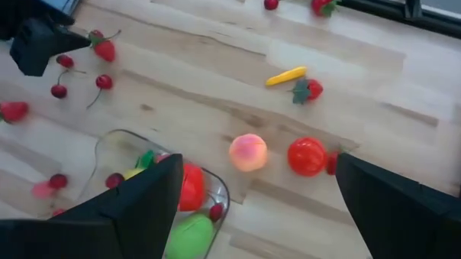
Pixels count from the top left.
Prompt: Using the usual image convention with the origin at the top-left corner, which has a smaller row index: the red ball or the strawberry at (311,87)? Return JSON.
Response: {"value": "the strawberry"}

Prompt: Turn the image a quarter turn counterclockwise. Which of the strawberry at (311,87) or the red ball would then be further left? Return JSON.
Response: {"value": "the strawberry"}

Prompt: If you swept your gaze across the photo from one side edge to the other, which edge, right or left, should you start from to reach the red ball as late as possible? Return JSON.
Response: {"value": "left"}

